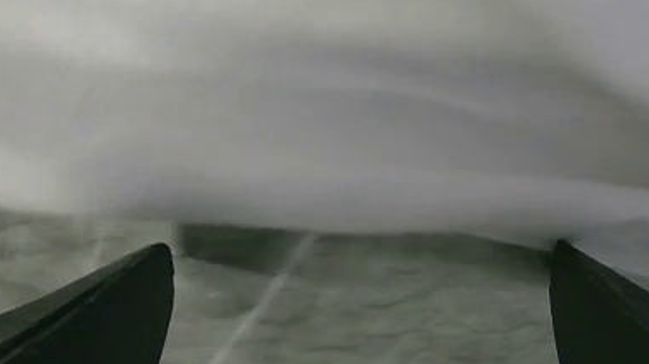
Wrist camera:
1. how far ahead of the gripper tips is the white cloth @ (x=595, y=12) along its axis
I need it in cm.
1.9 cm.
2. Is the white cloth sitting left or right of the fingertips?
Right.
